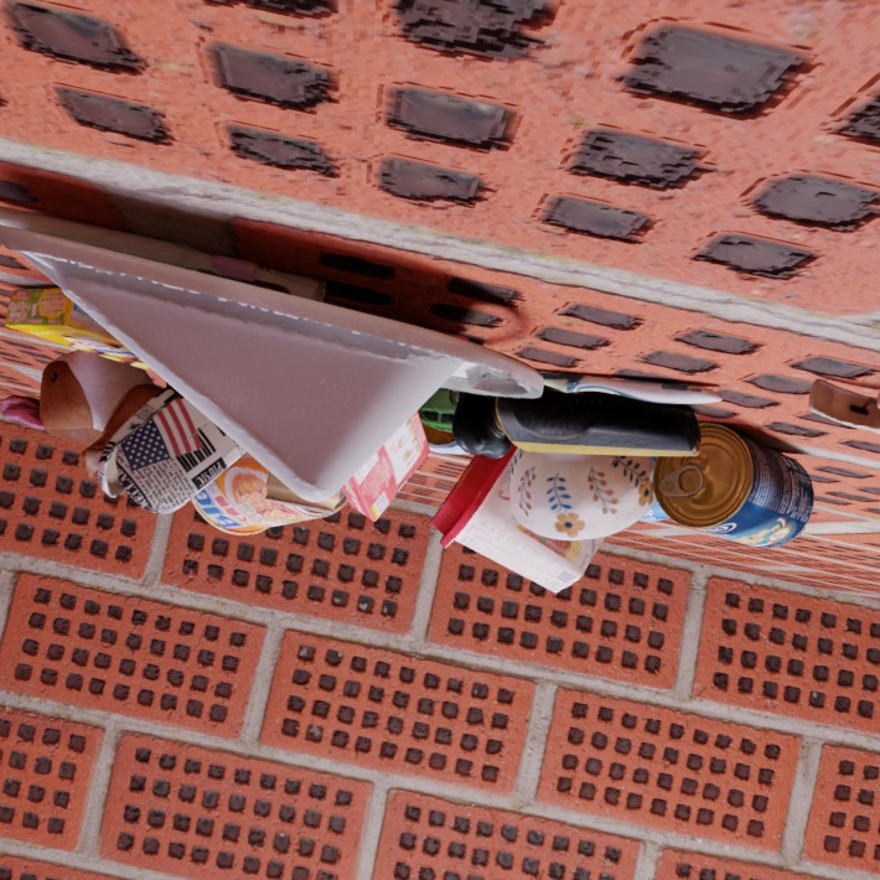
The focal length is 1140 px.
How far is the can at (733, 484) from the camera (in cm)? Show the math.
Opposite edges: (656, 461), (813, 509)
Actual span ≈ 12.0 cm
Apparent span = sqrt((813 - 656)^2 + (509 - 461)^2) = 164 px
Distance from the camera = focal length * actual span / apparent span = 1140 * 12.0 / 164 = 83.4 cm
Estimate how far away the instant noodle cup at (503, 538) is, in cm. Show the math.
Opposite edges: (456, 482), (587, 568)
Actual span ≈ 13.1 cm
Apparent span = sqrt((587 - 456)^2 + (568 - 482)^2) = 157 px
Distance from the camera = focal length * actual span / apparent span = 1140 * 13.1 / 157 = 95.1 cm
